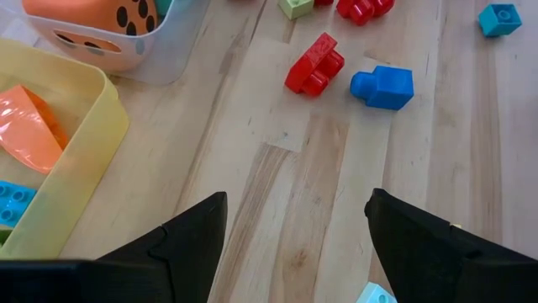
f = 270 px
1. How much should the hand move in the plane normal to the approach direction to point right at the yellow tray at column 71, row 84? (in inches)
8.1 in to the left; 1.2 in up
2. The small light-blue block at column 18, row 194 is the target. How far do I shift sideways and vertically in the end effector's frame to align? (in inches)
8.9 in to the left; 2.2 in down
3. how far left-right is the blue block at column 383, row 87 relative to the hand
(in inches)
4.0 in to the right
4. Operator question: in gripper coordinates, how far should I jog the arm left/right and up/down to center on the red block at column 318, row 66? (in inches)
1.5 in to the right; 1.8 in up
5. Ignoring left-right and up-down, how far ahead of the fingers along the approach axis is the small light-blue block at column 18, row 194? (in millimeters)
105 mm
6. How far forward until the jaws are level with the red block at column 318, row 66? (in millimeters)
205 mm
